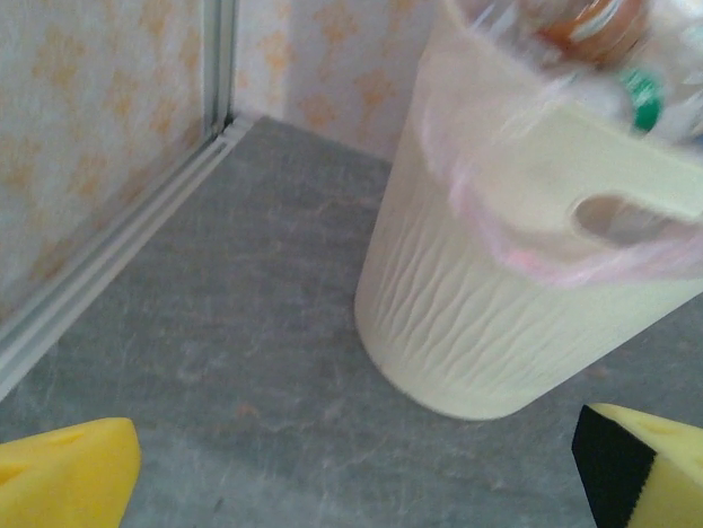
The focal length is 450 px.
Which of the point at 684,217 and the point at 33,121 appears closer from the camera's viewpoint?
the point at 684,217

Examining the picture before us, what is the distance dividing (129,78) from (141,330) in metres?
0.269

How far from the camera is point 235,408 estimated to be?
37.0 centimetres

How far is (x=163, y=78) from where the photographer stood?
1.713 ft

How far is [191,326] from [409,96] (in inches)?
15.95

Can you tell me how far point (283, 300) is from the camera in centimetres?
45.4

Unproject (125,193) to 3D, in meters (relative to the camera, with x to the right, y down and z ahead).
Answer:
(-0.275, -0.086, 0.537)

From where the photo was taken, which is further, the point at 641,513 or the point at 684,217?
the point at 684,217

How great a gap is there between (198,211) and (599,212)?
41.8 centimetres

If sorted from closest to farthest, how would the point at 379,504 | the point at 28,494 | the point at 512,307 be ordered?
the point at 28,494, the point at 512,307, the point at 379,504

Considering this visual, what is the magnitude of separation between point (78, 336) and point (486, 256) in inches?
13.57

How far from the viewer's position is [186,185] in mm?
540

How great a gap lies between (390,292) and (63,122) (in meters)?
0.334

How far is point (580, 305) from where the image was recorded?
0.264 meters

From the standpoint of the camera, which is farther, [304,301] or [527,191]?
[304,301]

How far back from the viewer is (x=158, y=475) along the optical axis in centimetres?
32.5

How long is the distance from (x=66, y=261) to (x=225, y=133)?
0.281 meters

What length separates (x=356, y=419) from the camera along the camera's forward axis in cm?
38.9

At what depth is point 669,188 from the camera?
0.628ft

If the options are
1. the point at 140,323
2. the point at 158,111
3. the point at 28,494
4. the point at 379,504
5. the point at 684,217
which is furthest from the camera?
the point at 158,111

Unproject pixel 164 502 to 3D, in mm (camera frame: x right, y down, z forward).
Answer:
(-134, 171, 314)

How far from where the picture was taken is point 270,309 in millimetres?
443

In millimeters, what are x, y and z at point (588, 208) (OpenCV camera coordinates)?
(117, -27, 218)
